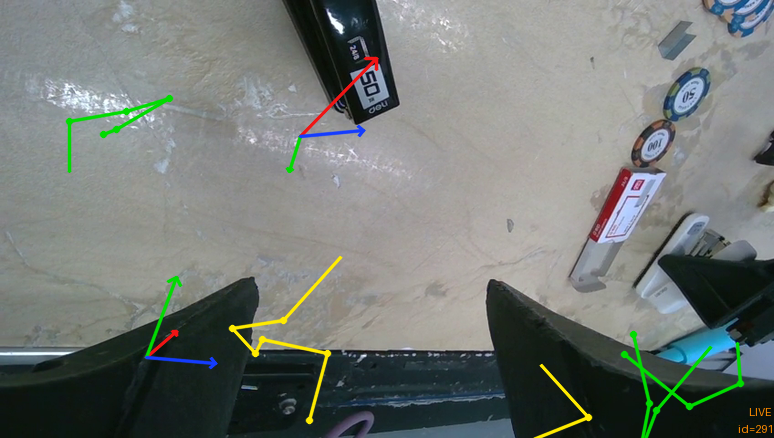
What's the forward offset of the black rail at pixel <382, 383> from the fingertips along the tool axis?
4.8 cm
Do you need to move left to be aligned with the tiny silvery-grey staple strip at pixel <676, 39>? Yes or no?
no
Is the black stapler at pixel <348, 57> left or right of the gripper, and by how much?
1.0 cm to the left
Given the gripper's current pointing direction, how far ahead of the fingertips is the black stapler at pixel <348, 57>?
7.2 cm
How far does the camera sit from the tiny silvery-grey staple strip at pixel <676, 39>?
25.7 cm
